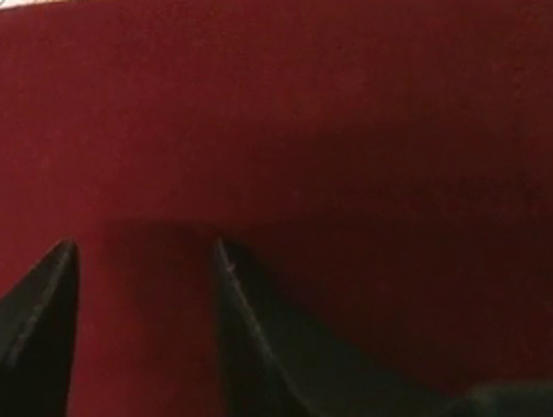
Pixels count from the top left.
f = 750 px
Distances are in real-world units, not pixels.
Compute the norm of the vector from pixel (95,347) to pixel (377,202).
approximately 0.074 m

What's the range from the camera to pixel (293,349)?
approximately 0.094 m

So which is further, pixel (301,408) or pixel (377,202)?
pixel (377,202)

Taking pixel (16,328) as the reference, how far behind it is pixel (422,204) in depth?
approximately 0.039 m

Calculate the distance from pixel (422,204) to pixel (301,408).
approximately 0.068 m

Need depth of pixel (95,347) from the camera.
approximately 0.168 m

